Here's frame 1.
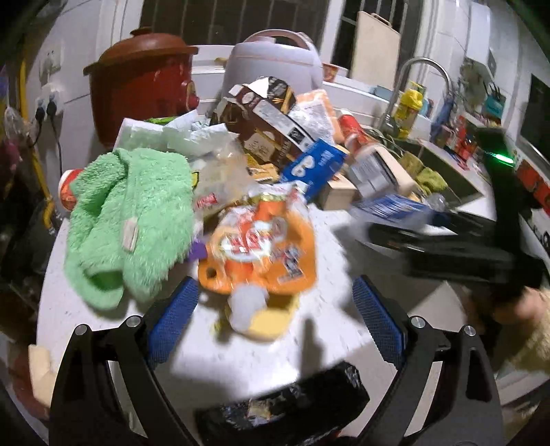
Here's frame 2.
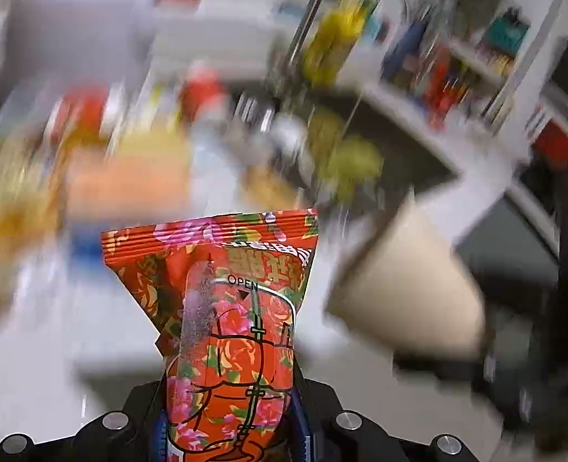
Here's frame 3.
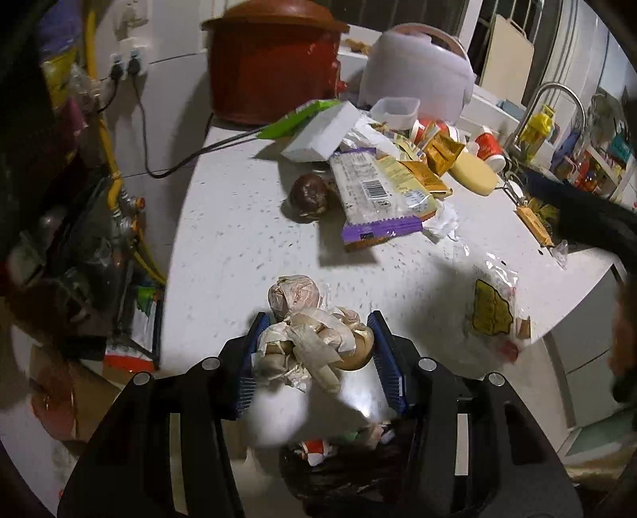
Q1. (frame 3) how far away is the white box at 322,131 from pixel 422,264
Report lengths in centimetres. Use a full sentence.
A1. Between pixel 422,264 and the white box at 322,131, the distance is 14.4 cm.

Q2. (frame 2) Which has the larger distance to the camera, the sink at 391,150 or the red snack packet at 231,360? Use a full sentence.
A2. For the sink at 391,150 versus the red snack packet at 231,360, the deeper object is the sink.

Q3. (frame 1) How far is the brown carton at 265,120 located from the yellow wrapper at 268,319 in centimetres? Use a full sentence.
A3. Measured point to point, the brown carton at 265,120 and the yellow wrapper at 268,319 are 21.6 cm apart.

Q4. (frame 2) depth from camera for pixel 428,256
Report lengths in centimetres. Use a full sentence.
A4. The distance from the camera to pixel 428,256 comes out to 13.7 cm.

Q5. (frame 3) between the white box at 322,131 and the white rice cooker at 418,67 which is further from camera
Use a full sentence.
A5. Measured from the camera, the farther of the white box at 322,131 and the white rice cooker at 418,67 is the white rice cooker.

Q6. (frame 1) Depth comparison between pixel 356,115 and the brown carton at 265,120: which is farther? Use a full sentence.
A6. In terms of distance to the camera, between pixel 356,115 and the brown carton at 265,120 the larger belongs to pixel 356,115.

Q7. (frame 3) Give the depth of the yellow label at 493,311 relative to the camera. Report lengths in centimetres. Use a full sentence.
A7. In camera coordinates, the yellow label at 493,311 has a depth of 18.2 cm.

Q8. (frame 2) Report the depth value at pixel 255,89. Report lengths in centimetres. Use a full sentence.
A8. The z-distance from the camera to pixel 255,89 is 65.9 cm.

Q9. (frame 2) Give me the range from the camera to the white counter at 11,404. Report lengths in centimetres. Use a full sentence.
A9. The estimated depth of the white counter at 11,404 from the camera is 14.7 cm.

